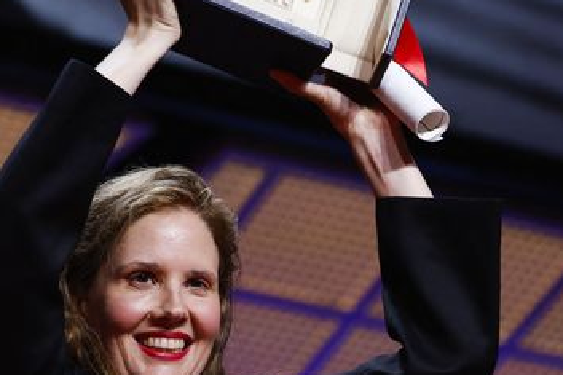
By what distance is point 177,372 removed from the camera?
387 cm

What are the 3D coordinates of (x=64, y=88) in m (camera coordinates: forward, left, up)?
(3.77, 0.22, 0.10)

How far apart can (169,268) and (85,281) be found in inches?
6.1

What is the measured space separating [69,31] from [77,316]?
4.02m

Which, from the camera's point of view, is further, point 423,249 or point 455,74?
point 455,74

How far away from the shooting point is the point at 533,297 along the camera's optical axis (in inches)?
370

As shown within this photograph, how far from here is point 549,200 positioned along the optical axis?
897 centimetres

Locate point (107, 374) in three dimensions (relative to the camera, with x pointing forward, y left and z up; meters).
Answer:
(3.91, 0.18, -0.19)

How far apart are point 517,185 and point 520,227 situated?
24 cm

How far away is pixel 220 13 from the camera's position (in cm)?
401

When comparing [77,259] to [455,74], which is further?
[455,74]

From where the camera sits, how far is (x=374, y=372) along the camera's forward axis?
13.3 ft

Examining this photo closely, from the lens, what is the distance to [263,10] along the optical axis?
4.15 metres

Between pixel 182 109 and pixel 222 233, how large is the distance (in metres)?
4.10

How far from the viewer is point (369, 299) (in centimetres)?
921

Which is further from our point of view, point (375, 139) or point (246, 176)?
point (246, 176)

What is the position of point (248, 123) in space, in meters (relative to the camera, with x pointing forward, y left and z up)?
(8.33, 0.07, 0.14)

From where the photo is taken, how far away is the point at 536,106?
9.05 m

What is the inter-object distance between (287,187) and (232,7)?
4.62m

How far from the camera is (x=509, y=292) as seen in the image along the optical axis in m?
9.34

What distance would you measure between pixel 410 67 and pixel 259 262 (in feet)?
15.1
